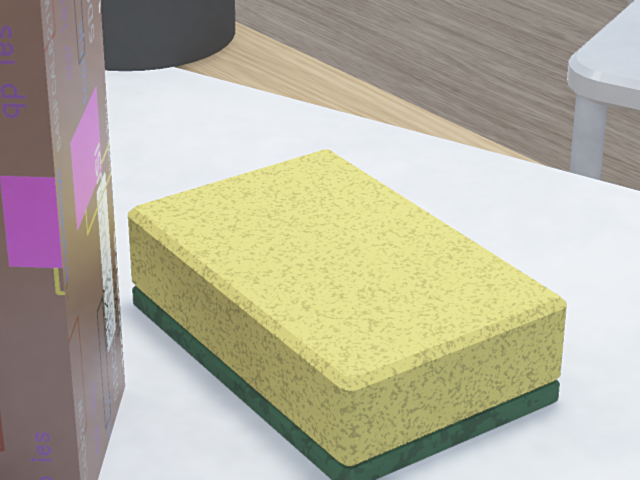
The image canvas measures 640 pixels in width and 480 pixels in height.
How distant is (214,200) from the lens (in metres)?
0.439

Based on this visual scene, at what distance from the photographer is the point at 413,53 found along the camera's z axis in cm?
263.5

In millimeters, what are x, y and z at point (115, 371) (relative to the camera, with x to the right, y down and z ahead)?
(-50, 32, 399)

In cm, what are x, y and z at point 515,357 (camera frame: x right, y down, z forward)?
(4.7, 2.8, 39.2)

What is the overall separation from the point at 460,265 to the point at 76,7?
0.123 meters

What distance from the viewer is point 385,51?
8.668ft

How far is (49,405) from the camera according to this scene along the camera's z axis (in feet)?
1.150

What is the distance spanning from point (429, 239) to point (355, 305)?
0.038 metres

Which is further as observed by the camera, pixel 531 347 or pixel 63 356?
pixel 531 347

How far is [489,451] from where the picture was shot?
39.2 cm

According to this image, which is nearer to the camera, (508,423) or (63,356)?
(63,356)

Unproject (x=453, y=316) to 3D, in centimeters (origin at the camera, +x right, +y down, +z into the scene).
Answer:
(3.2, 1.8, 38.8)

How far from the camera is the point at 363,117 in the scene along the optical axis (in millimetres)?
561

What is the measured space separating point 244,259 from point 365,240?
3.2 cm

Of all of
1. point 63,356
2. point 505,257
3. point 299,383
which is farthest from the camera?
point 505,257

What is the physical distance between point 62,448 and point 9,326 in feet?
0.105

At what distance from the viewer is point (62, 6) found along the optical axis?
1.067 feet

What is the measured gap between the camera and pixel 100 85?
368 millimetres

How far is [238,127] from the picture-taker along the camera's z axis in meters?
0.550

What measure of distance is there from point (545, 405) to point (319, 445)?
0.061m

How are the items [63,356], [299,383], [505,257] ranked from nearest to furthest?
[63,356] → [299,383] → [505,257]

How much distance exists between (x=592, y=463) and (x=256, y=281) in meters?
0.092
